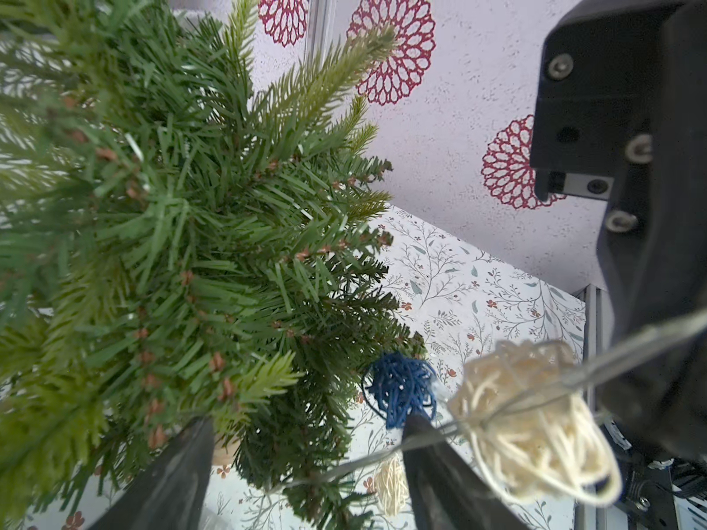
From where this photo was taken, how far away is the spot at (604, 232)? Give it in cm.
10.7 cm or so.

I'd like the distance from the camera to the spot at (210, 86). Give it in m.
It's roughly 0.106 m from the lens.

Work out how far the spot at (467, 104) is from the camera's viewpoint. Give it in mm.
Roughly 637 mm.

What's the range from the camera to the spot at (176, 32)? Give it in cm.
Its depth is about 9.6 cm.

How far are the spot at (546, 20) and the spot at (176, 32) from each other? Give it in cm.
That's roughly 64.2 cm.

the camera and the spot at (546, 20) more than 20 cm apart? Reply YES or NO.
YES

